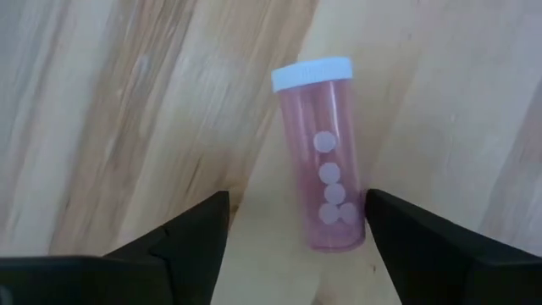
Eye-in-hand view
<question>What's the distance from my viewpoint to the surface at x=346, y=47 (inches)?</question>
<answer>4.0 in.</answer>
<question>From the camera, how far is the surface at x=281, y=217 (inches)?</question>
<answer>4.3 in.</answer>
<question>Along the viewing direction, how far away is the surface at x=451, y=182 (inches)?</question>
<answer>4.1 in.</answer>
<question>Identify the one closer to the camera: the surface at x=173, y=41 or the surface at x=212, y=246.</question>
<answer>The surface at x=212, y=246.</answer>
